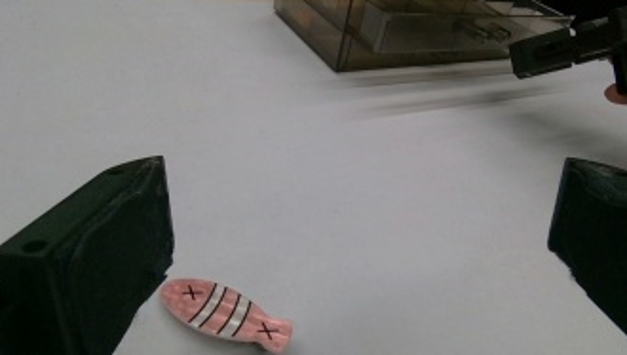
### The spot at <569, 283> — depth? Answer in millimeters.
~211 mm

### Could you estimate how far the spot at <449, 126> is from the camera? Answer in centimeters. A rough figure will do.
~31 cm

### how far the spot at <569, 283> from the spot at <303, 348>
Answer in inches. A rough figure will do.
~6 in

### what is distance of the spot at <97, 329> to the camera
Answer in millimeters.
~70 mm

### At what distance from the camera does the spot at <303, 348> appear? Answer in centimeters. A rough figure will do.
~16 cm

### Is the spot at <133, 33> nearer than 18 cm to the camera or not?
no

